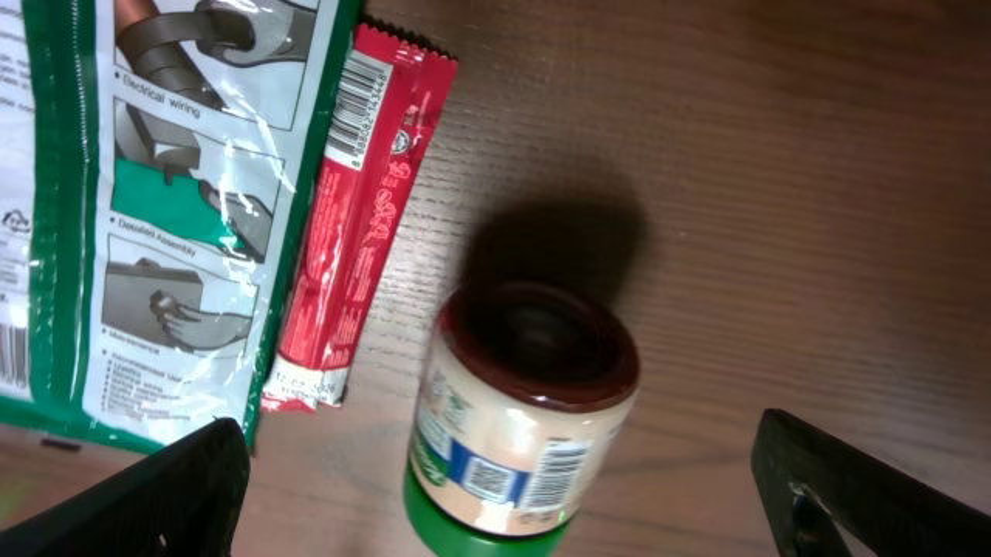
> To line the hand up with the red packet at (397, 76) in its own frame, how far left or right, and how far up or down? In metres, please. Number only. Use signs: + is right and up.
-0.028, 0.063
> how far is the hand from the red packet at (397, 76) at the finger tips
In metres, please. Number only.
0.111
